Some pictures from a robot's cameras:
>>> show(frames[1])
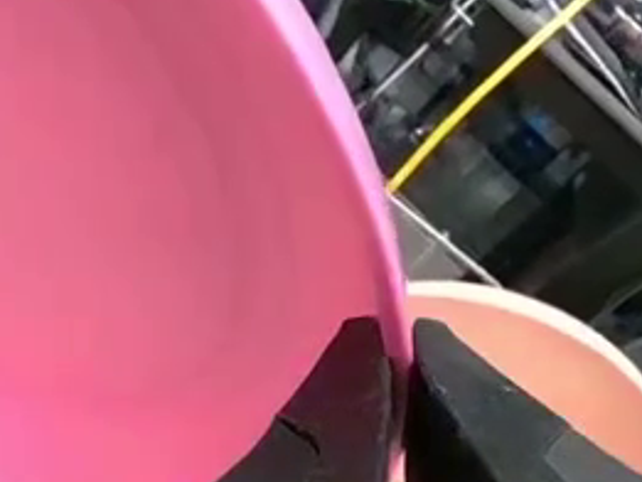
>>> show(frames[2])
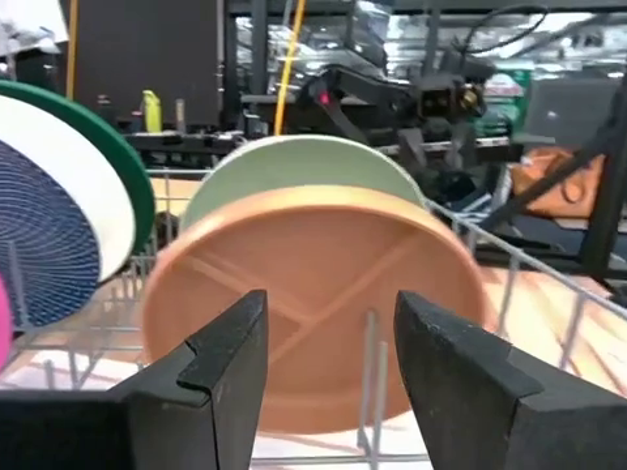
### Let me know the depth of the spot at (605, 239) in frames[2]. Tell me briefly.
27.9 inches.

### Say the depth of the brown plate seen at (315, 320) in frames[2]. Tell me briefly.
Roughly 9.7 inches.

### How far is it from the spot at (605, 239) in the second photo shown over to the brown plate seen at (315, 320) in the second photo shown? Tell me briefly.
Just about 26.0 inches.

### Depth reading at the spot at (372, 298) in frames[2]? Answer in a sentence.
The camera is 9.5 inches from the spot at (372, 298) in frames[2].

